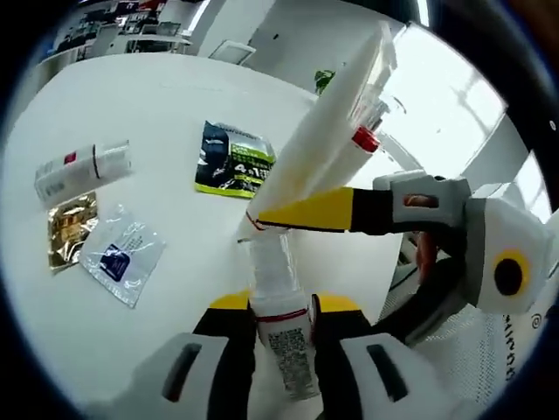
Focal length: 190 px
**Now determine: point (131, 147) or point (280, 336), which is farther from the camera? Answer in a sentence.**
It would be point (131, 147).

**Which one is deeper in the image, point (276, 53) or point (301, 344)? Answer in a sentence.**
Point (276, 53) is further.

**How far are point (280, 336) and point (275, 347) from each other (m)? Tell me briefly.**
approx 0.008 m

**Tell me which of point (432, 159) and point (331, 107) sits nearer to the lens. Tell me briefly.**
Point (331, 107).

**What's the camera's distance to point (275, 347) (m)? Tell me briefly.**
0.073 m or so.

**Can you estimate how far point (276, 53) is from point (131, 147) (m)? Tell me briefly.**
Close to 3.278 m.

